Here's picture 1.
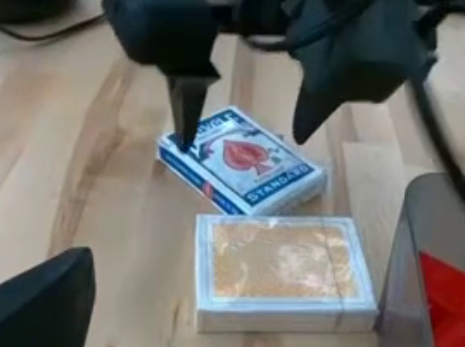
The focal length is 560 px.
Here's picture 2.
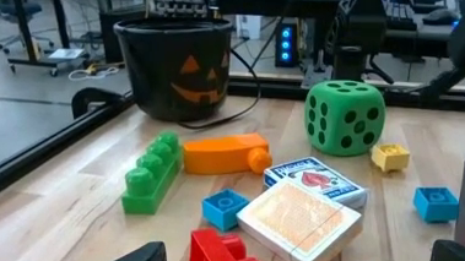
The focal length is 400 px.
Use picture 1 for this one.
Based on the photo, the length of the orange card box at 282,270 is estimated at 9.2 cm.
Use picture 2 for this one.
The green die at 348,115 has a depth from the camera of 48.7 cm.
